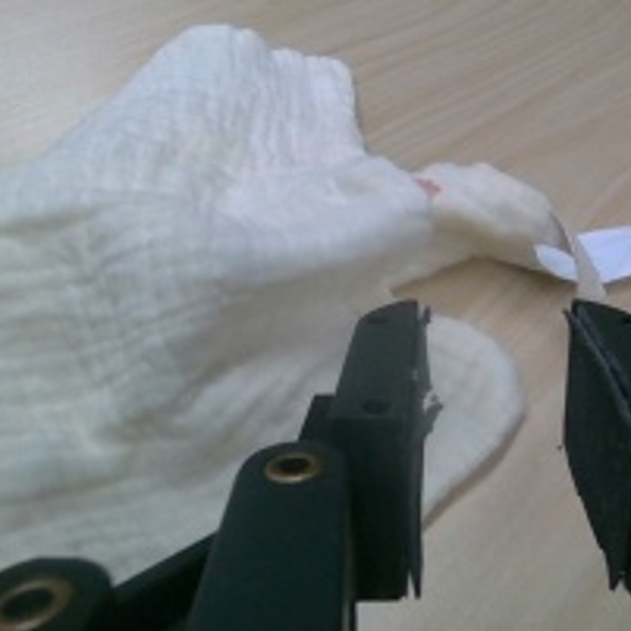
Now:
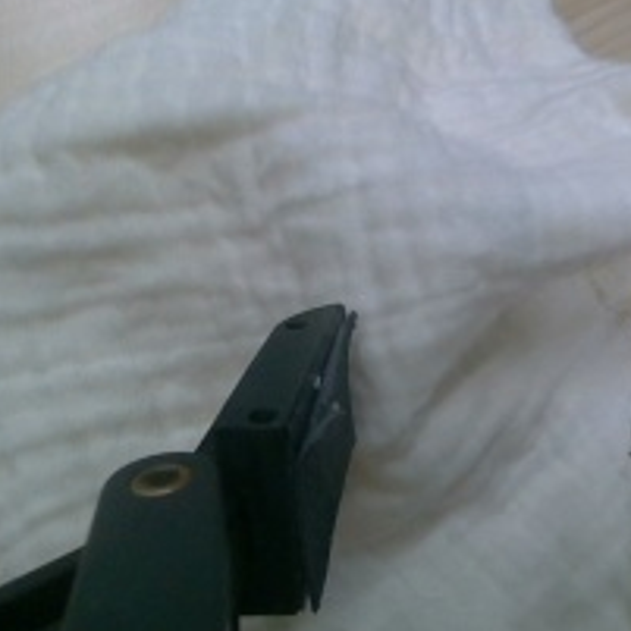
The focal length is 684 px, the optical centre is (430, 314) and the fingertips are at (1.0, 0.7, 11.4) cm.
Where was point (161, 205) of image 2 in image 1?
[28, 266]
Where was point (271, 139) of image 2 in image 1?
[97, 222]
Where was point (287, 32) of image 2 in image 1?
[122, 156]
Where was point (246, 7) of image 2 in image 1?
[96, 141]
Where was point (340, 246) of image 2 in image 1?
[136, 279]
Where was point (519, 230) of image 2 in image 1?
[245, 262]
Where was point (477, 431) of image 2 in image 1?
[241, 398]
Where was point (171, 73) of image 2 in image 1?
[37, 186]
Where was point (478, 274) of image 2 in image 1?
[220, 290]
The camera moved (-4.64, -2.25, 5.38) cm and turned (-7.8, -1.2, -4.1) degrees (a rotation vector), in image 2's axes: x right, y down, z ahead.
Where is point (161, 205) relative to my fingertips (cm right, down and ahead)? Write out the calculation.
Same point in image 1: (28, 266)
Lens distortion: small
Without the rotation = (28, 266) rotated by (7.8, 1.2, 4.1) degrees = (46, 143)
Parallax in x = 46 - 161 = -115 px
Pixels from centre = 46 - 430 = -384 px
Depth = (focal length × move right - pixels from centre × move ahead) / parallax = (684 × (-4.64) - (-384) × 5.38) / (-115) = (-3173.76 - (-2065.92)) / (-115) = -1107.84 / (-115) = 9.6 cm
Right of the camera = (x - centre x) × depth / focal length = (161 - 430) × 9.6 / 684 = -3.8 cm
Down from the camera = (y - centre y) × depth / focal length = (205 - 314) × 9.6 / 684 = -1.5 cm
From the fingertips = (right, down, depth) - fingertips = (-3.8, -1.5, 9.6) - (1.0, 0.7, 11.4) = (-4.8, -2.2, -1.8) cm
Between the fingers? no
